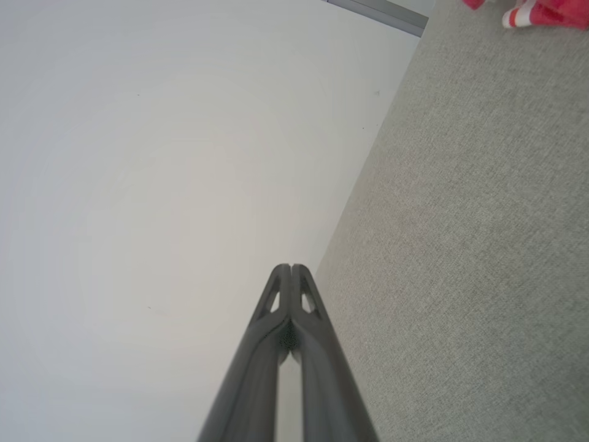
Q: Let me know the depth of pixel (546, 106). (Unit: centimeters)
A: about 15.6 centimeters
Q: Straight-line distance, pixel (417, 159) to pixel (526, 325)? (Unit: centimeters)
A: about 15.8 centimeters
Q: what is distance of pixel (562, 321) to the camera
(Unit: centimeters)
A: about 12.5 centimeters
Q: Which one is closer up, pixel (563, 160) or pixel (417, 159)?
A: pixel (563, 160)
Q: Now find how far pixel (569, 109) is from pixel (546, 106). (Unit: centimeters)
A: about 1.3 centimeters
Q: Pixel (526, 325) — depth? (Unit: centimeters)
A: about 13.8 centimeters
